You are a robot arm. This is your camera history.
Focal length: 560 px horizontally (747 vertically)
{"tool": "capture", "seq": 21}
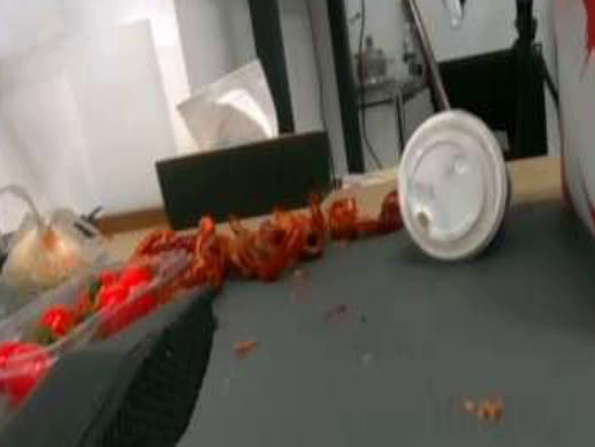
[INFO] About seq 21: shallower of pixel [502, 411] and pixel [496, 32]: pixel [502, 411]
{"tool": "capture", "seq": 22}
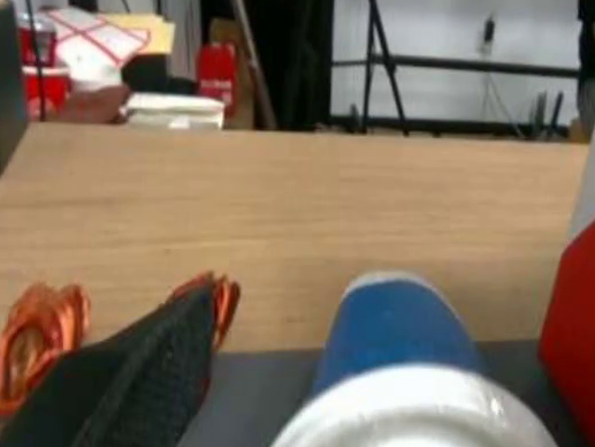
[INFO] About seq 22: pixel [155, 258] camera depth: 34.4 cm
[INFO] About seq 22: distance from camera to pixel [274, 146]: 46.8 cm
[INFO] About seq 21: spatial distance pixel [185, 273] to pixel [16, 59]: 66.6 cm
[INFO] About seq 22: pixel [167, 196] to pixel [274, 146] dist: 10.2 cm
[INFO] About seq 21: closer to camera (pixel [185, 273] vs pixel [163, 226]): pixel [185, 273]
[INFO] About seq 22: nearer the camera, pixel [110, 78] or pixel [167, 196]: pixel [167, 196]
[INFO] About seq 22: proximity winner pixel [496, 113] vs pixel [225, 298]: pixel [225, 298]
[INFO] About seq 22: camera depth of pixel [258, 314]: 30.3 cm
